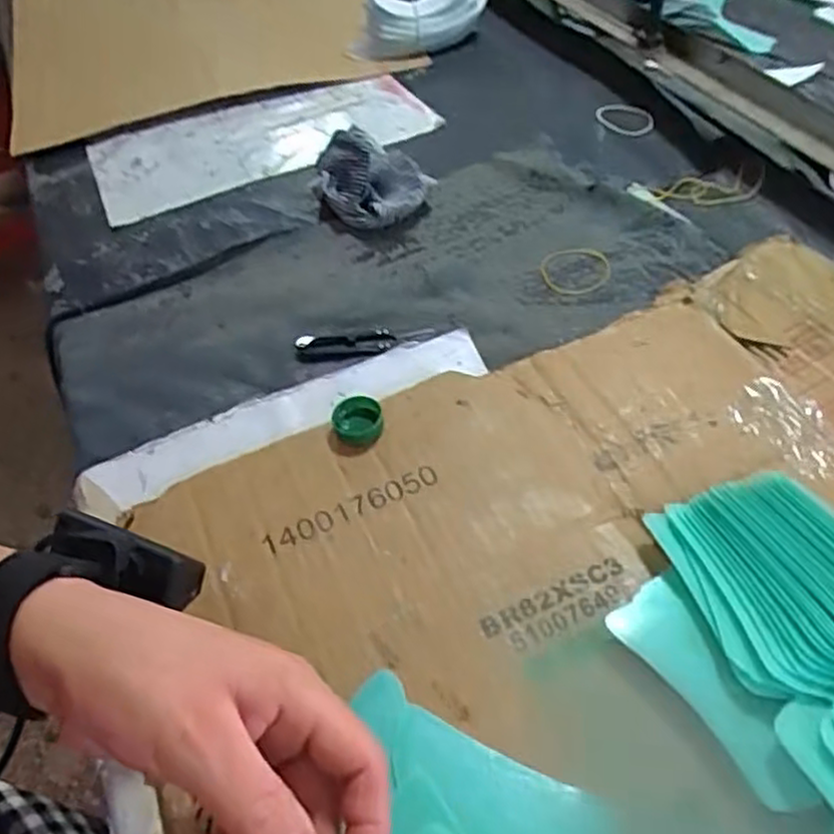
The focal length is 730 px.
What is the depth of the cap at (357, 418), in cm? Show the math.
Endpoints: (357, 395), (357, 448)
Actual size: about 3.4 cm
Size in the image = 448 - 395 = 53 px
Distance from the camera = focal length * actual size / size in the image = 730 * 3.4 / 53 = 46.8 cm
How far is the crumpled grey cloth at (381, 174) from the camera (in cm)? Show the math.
Endpoints: (320, 154), (414, 213)
Actual size: about 9.5 cm
Size in the image = sqrt((414 - 320)^2 + (213 - 154)^2) = 111 px
Distance from the camera = focal length * actual size / size in the image = 730 * 9.5 / 111 = 62.5 cm
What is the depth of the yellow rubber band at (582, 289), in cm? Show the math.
Endpoints: (539, 272), (611, 272)
Actual size: about 5.6 cm
Size in the image = 611 - 539 = 72 px
Distance from the camera = focal length * actual size / size in the image = 730 * 5.6 / 72 = 56.8 cm
